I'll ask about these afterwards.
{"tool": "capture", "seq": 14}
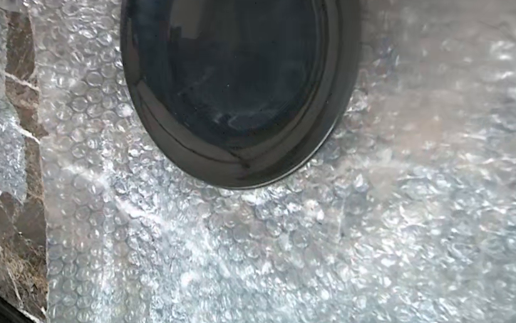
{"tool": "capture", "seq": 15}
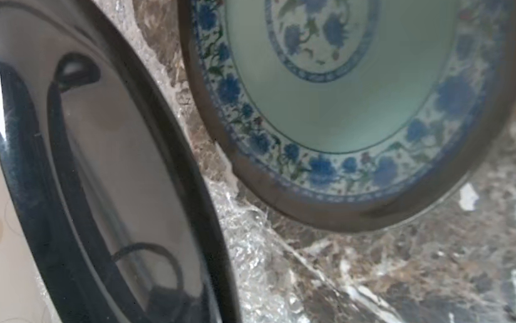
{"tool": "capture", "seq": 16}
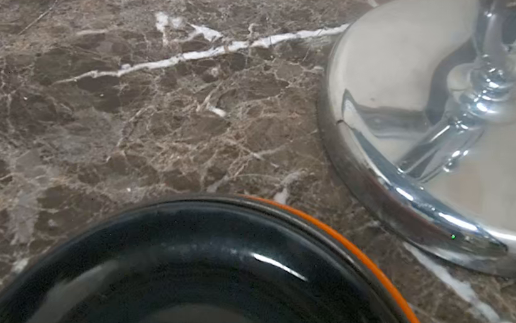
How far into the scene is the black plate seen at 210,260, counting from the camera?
16.2 cm.
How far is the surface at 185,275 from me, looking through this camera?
15.9 cm.
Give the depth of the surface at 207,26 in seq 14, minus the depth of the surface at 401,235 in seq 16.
4.9 cm.
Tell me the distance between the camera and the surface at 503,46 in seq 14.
17.0 cm.
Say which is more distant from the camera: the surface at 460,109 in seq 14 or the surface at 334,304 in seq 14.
The surface at 334,304 in seq 14.
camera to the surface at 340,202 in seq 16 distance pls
19.5 cm.
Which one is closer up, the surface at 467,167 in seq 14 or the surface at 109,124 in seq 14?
The surface at 467,167 in seq 14.
